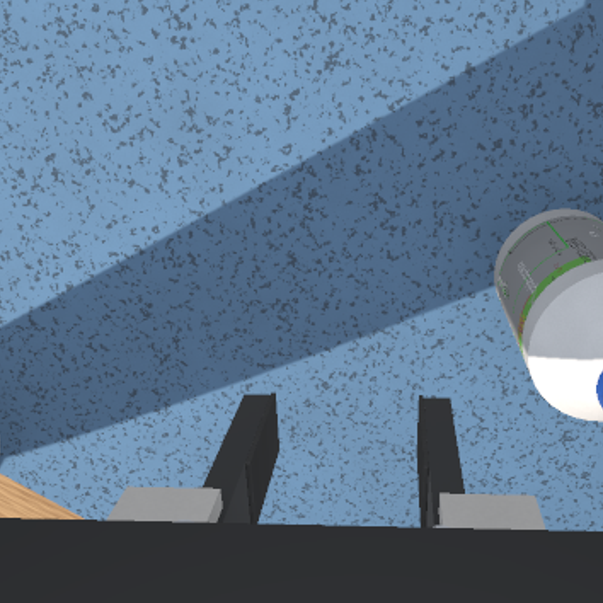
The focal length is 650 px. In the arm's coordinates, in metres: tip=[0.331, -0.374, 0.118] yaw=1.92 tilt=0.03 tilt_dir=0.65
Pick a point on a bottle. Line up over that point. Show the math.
Bottle: pixel (598, 324)
Spot straight below the gripper: (370, 211)
Gap right in the image ≈ 0.089 m
Gap up in the image ≈ -0.013 m
Image right, in the arm's axes = (cos(yaw), sin(yaw)) = (cos(1.92), sin(1.92)) = (-0.342, 0.940)
Image up, in the arm's axes = (-sin(yaw), cos(yaw)) = (-0.940, -0.342)
Move = gap right × image right + gap up × image up = 0.089 × (-0.342, 0.940) + (-0.013) × (-0.940, -0.342) = (-0.018, 0.088) m
Goal = tip + move = (0.331, -0.374) + (-0.018, 0.088) = (0.313, -0.286) m
Distance to move = √((-0.018)² + 0.088²) = 0.090 m
Lined up before moving (within 0.02 m)? 0.090 ≥ 0.02, so no
